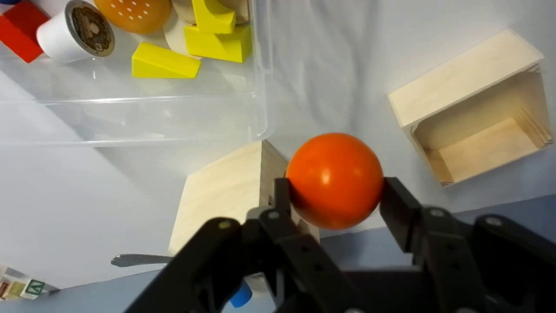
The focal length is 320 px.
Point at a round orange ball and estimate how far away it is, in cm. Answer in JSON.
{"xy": [334, 174], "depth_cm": 15.0}
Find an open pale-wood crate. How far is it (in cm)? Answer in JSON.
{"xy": [478, 114], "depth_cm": 39.5}
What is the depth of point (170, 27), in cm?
31.1
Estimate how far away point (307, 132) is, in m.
0.41
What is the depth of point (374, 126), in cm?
40.7
